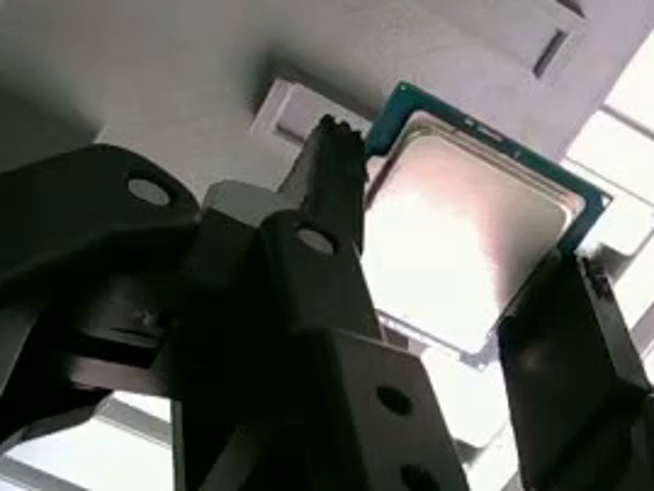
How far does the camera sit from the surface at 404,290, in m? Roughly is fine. I'd estimate 0.15 m.
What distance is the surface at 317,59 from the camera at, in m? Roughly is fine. Its depth is about 0.24 m.
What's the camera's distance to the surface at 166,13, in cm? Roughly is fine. Somewhere near 24 cm.
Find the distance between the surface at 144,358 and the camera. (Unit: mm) Its depth is about 110 mm.
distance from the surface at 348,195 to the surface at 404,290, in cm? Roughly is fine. About 3 cm apart.
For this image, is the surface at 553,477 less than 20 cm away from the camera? yes
